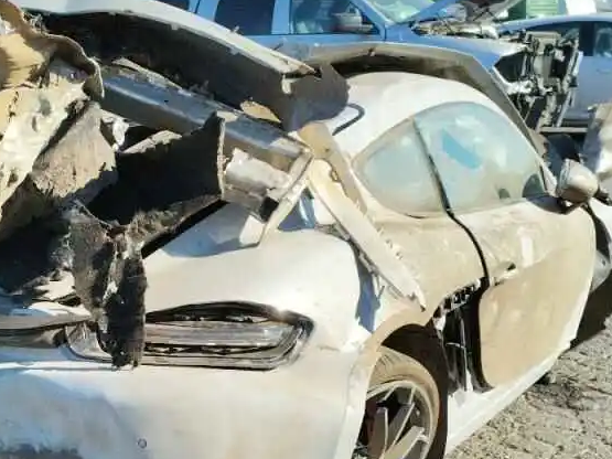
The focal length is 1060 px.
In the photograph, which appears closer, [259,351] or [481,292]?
[259,351]

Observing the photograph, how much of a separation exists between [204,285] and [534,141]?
246cm

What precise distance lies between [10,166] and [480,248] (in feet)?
5.87

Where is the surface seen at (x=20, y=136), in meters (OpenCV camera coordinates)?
(-0.76, -0.25, 2.82)

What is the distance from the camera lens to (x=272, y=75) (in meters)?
3.51

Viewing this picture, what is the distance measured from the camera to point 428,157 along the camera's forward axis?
401cm

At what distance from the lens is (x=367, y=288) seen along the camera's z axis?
3221mm

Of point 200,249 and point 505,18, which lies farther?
point 505,18

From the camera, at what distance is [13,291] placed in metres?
2.93

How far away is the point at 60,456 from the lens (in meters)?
2.69

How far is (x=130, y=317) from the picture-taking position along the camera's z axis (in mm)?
2654

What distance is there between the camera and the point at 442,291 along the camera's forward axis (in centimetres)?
359

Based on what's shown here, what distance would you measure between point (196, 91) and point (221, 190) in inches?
29.3

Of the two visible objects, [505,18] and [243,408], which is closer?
[243,408]

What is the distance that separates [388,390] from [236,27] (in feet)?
35.8

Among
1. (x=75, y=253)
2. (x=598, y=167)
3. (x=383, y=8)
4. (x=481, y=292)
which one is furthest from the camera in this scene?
(x=383, y=8)

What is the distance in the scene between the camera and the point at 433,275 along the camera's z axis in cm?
357

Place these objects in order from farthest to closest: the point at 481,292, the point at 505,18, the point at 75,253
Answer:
the point at 505,18 > the point at 481,292 > the point at 75,253

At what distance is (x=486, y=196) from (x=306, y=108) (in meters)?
1.00

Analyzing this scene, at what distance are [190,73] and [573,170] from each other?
5.42 feet

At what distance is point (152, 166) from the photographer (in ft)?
10.9

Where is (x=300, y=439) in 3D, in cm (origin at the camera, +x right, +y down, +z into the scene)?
(-1, 56, 283)

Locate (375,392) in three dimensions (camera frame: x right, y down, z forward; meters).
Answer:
(0.21, 0.50, 3.27)
